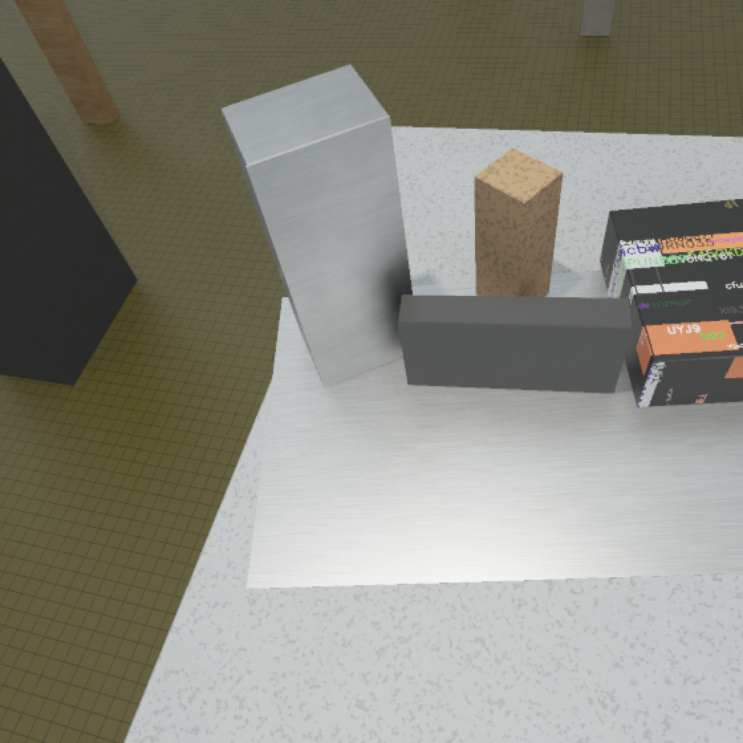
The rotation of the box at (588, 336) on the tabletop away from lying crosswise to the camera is 8°.
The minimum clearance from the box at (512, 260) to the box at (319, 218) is 64 mm.
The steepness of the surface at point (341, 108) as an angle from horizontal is 0°.
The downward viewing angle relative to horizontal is 54°.
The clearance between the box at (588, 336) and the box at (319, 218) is 5 mm.
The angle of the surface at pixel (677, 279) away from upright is 90°.
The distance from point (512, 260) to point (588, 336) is 85 mm.
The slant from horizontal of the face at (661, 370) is 90°.
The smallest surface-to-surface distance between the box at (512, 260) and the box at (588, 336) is 40 mm.
